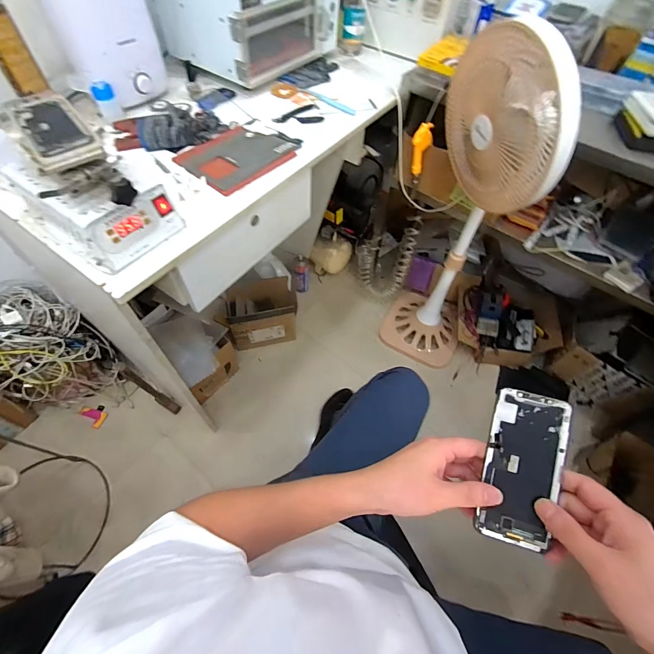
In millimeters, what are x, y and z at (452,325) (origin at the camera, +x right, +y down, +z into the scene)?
(492, -6, 1340)

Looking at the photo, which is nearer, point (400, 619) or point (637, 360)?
point (400, 619)

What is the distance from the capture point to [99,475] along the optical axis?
3.320ft

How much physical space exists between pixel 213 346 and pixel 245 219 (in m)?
0.521

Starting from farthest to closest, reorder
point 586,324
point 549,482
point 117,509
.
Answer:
1. point 586,324
2. point 117,509
3. point 549,482

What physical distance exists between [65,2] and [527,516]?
42.66 inches

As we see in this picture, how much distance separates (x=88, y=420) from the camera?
114.9cm

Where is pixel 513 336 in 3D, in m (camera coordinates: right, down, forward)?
(0.678, 0.033, 1.243)

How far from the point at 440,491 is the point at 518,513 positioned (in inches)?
3.03

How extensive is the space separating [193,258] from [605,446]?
1.237 meters

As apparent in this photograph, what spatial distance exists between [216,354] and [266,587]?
958 millimetres

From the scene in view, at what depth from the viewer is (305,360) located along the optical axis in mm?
1342

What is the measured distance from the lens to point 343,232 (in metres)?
1.336

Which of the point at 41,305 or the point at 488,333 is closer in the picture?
the point at 41,305

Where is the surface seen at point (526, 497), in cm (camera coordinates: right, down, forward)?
(18.7, 16.0, 32.0)

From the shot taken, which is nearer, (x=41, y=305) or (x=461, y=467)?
(x=461, y=467)

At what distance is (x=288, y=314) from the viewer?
122.4cm

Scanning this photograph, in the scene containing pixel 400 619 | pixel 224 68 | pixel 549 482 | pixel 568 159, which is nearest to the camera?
pixel 400 619

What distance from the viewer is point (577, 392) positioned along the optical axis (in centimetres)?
124.8

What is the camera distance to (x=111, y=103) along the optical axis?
749mm

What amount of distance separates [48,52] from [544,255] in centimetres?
129.6

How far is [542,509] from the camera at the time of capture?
0.311m

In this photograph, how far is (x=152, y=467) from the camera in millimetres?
1002
